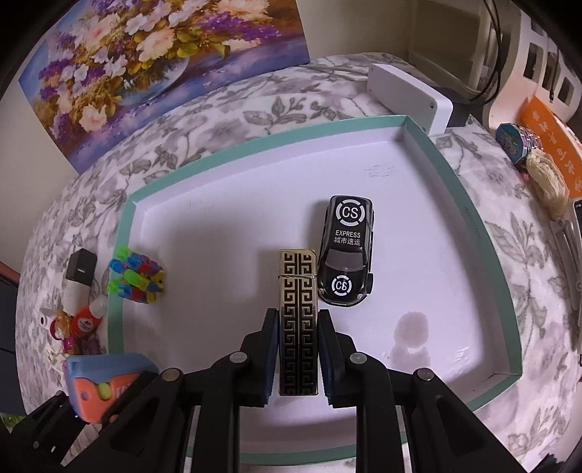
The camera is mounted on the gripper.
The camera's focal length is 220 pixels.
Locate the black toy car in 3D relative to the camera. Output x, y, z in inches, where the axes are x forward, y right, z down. (4.9, 1.2, -0.1)
